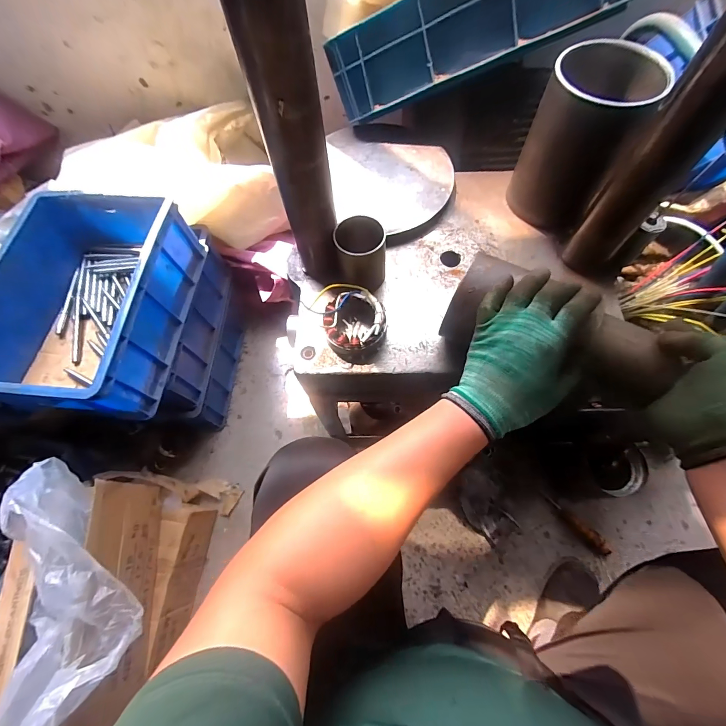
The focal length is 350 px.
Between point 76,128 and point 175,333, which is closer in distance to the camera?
point 175,333

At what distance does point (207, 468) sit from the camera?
844 mm

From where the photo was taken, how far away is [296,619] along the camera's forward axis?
0.266 metres

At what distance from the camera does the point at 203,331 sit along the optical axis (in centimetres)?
79.0

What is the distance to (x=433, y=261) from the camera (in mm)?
540

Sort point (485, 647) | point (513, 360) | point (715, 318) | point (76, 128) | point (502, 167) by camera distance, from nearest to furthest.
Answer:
point (513, 360) < point (485, 647) < point (715, 318) < point (502, 167) < point (76, 128)

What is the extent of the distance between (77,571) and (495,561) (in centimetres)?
74.5

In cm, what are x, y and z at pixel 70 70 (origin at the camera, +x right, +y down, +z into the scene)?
(-67.4, -67.5, 80.6)

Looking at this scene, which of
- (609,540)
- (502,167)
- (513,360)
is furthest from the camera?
(609,540)

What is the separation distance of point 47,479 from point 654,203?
913 mm

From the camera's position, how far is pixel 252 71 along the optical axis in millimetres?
296

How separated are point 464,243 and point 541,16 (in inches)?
12.41

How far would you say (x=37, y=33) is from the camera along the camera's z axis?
2.470 ft

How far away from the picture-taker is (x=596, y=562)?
0.748 meters

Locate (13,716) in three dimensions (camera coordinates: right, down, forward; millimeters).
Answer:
(-405, 409, 405)

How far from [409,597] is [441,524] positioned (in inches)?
6.38

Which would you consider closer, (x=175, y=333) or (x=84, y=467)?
(x=175, y=333)

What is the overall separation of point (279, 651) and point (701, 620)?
0.395 metres

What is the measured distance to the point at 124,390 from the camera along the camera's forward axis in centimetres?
56.3

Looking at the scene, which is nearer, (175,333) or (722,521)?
(722,521)

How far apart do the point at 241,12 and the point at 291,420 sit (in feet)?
2.486

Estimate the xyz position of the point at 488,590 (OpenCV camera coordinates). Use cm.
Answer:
(26.5, 48.0, 73.8)

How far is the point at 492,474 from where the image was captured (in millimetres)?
785
